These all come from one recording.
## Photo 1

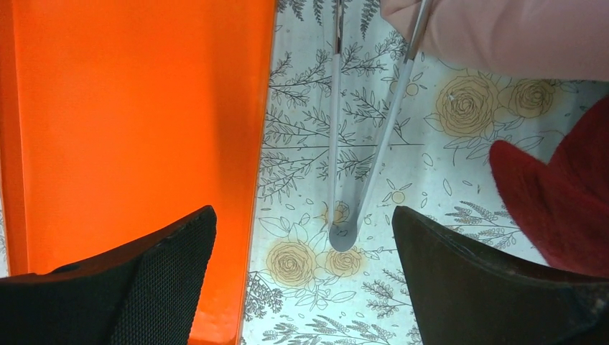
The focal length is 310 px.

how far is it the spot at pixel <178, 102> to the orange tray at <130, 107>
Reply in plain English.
Around 4 centimeters.
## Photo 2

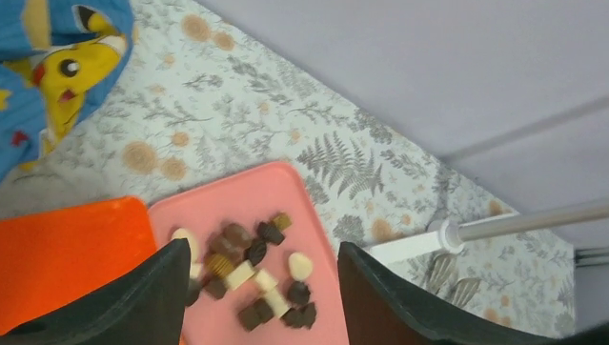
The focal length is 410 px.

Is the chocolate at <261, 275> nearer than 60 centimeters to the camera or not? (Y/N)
Y.
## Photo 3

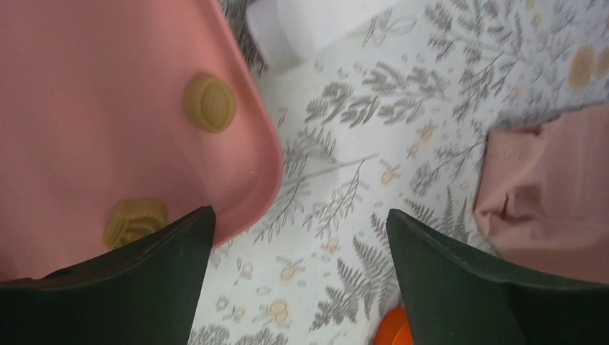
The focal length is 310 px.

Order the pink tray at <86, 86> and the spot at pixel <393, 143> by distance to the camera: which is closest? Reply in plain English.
The pink tray at <86, 86> is closest.
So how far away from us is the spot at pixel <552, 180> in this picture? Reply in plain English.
Depth: 29 centimeters.
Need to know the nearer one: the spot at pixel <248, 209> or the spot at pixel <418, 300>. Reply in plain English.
Closer: the spot at pixel <418, 300>
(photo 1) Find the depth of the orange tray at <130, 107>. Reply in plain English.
About 23 centimeters.
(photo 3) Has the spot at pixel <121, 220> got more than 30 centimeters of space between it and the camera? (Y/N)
N.
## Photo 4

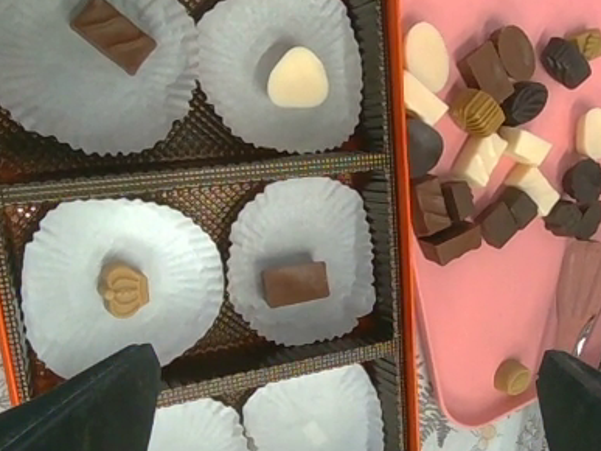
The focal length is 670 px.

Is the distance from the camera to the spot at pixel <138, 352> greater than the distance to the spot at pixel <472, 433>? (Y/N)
N.
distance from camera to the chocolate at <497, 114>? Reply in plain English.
It's about 40 centimeters away.
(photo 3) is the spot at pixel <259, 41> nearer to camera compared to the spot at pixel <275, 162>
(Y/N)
Y.
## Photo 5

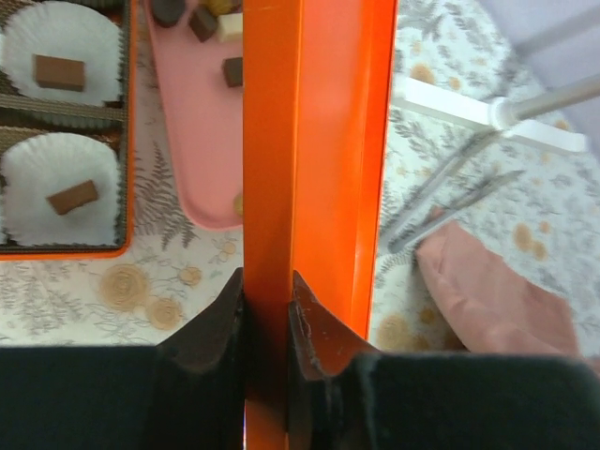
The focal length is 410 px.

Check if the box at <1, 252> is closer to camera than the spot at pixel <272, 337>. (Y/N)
N.
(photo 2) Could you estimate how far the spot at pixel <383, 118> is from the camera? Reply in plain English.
The depth is 69 centimeters.
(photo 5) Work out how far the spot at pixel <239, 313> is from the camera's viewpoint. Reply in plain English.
Depth: 10 centimeters.
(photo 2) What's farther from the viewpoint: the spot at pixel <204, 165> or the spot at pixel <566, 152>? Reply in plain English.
The spot at pixel <566, 152> lies farther out.
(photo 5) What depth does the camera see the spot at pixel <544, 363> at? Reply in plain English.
The spot at pixel <544, 363> sits about 3 centimeters away.
